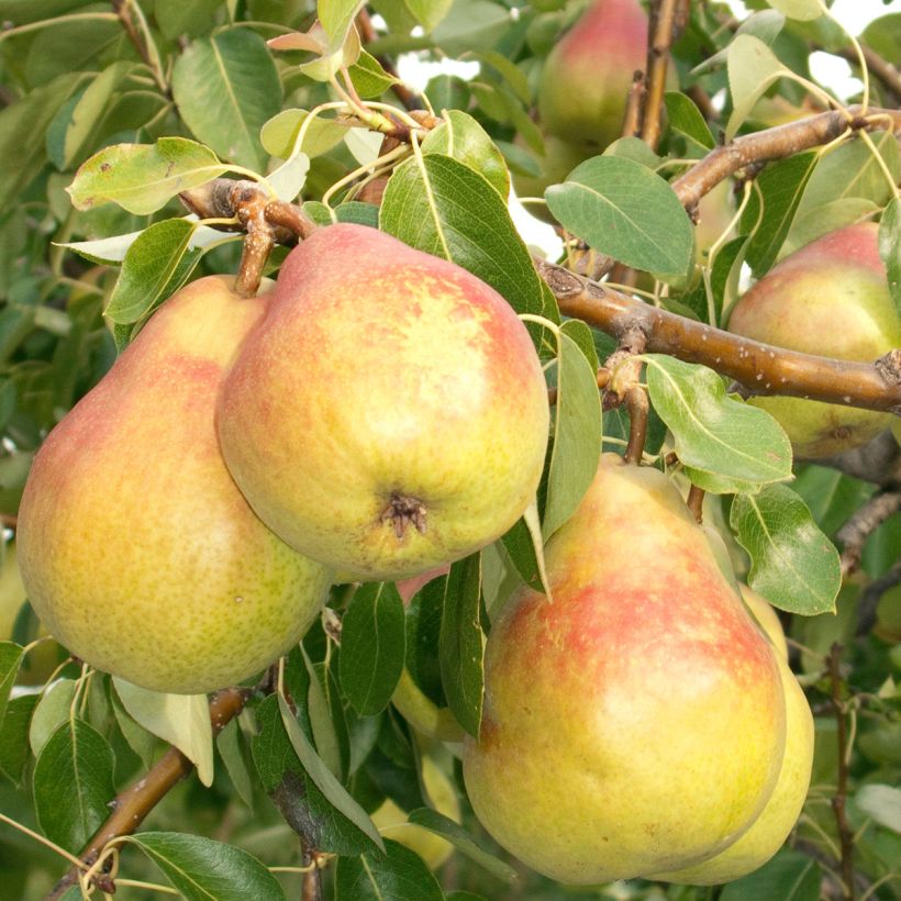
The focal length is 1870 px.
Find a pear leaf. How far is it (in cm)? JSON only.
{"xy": [463, 642], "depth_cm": 47.6}
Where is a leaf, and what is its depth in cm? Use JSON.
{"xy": [573, 434], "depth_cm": 46.0}
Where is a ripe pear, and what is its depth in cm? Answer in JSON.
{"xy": [625, 698], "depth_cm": 45.3}
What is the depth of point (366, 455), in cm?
39.3
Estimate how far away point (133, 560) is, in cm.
42.0
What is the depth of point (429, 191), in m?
0.457
